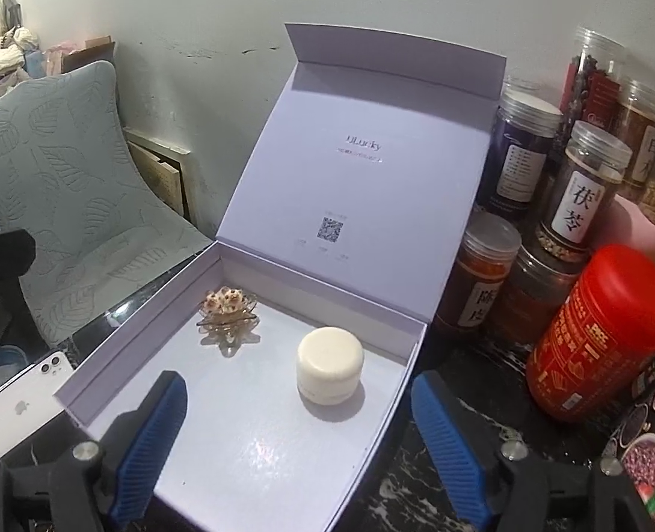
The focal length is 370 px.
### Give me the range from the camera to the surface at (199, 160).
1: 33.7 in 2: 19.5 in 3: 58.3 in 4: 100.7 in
1

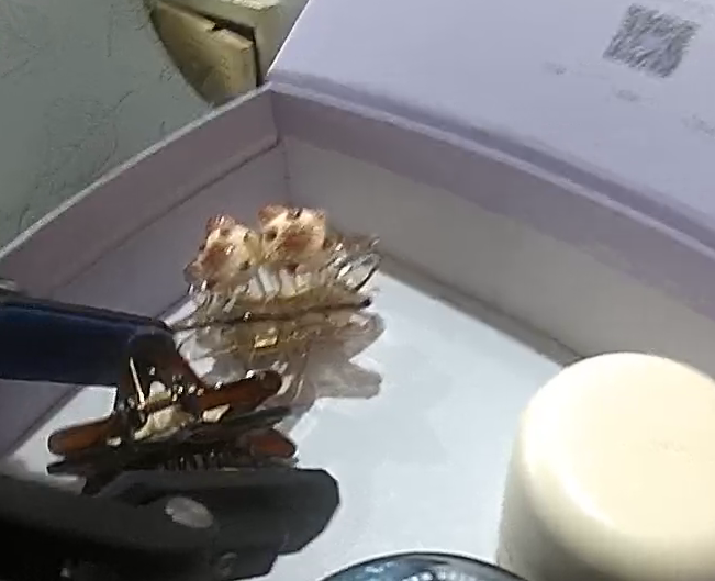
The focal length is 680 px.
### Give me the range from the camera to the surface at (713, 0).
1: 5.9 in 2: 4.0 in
1

